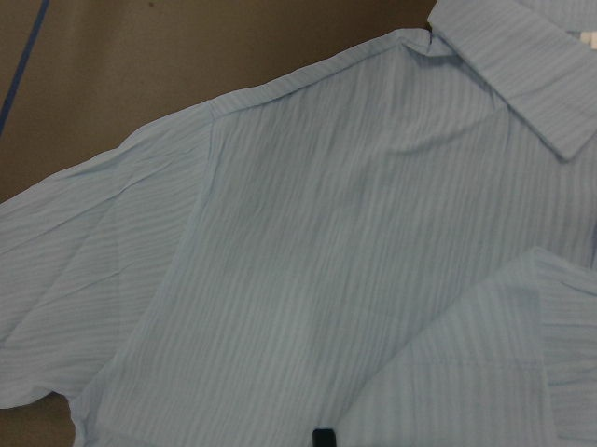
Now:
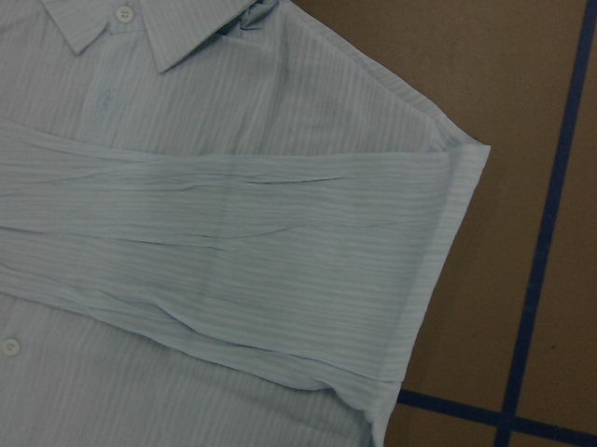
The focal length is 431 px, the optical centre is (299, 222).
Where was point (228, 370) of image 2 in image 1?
out of view
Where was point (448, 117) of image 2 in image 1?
out of view
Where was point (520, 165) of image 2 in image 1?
out of view
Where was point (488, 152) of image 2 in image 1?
out of view
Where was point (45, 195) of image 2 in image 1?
[557, 366]
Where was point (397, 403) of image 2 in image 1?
out of view
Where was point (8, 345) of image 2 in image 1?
out of view
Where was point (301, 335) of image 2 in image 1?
out of view
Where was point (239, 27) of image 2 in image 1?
out of view
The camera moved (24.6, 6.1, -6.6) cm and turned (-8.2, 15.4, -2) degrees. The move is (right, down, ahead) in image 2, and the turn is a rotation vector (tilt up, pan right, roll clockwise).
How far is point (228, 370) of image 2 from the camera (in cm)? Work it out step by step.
Match in image 1: out of view, so can't triangulate
Depth ≈ 29.6 cm
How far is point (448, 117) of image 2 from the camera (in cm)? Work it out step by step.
Match in image 1: out of view, so can't triangulate
Depth ≈ 31.4 cm
